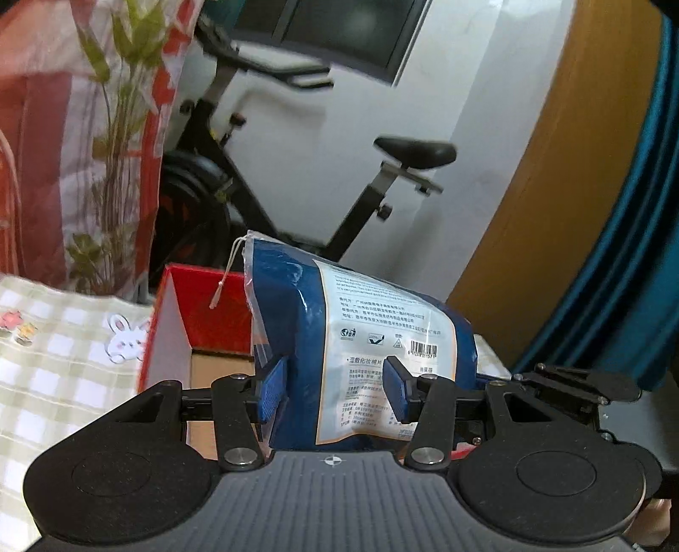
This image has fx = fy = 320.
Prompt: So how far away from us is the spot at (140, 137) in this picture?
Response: Looks like 0.605 m.

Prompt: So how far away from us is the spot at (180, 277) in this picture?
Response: Looks like 0.311 m.

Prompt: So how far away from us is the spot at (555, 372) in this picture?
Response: Looks like 0.176 m.

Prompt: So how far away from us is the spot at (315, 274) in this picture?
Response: Looks like 0.161 m.

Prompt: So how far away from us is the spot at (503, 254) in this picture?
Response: Looks like 0.671 m.

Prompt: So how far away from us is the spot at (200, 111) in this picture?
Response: Looks like 0.783 m.

